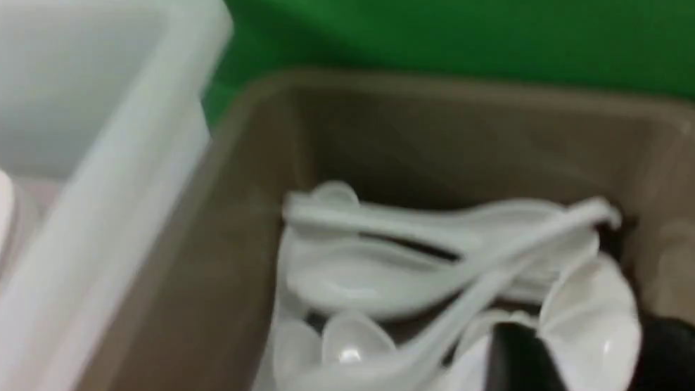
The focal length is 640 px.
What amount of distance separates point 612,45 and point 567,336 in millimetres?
127

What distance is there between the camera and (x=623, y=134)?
286 mm

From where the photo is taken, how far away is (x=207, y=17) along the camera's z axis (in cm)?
27.3

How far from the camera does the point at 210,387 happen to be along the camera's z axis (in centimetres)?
25.9

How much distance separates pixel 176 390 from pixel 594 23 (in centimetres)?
22.6

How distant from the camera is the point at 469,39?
29.2 centimetres

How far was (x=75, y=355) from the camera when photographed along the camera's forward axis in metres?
0.205

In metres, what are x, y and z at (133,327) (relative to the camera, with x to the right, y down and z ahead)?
(-0.074, 0.046, 0.221)

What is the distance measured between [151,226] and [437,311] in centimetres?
12.7

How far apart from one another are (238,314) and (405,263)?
7.7 cm

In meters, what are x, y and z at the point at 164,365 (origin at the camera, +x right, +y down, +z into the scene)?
(-0.066, 0.062, 0.231)

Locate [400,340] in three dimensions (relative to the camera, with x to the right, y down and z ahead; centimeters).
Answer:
(2.3, 6.3, 27.6)

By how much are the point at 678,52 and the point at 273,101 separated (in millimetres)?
177

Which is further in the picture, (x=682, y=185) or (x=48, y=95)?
(x=48, y=95)

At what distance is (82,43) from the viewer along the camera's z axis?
0.306 metres

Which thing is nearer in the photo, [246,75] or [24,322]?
[24,322]

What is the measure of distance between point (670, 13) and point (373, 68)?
13.0 cm

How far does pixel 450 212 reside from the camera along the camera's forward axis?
1.119 ft

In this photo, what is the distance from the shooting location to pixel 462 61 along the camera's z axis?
0.301 m

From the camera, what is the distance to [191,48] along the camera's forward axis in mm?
261

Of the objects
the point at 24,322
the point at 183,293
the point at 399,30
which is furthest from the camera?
the point at 399,30

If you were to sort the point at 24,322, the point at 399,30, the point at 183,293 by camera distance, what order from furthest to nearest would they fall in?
the point at 399,30, the point at 183,293, the point at 24,322

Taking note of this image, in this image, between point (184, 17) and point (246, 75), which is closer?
point (184, 17)
